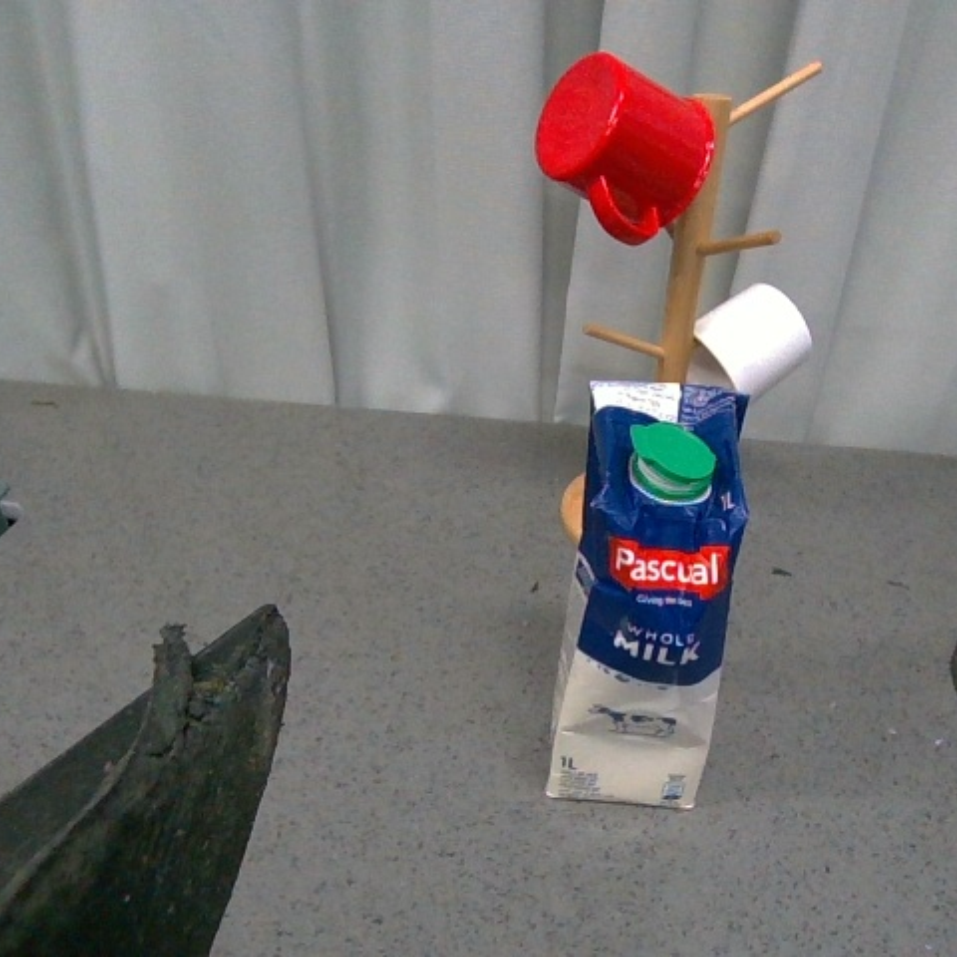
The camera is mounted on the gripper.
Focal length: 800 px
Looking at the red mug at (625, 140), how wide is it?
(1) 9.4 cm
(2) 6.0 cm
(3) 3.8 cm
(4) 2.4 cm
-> 1
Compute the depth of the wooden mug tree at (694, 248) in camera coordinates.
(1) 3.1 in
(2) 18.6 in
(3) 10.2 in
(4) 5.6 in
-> 2
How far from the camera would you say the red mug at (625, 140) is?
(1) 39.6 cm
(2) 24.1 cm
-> 1
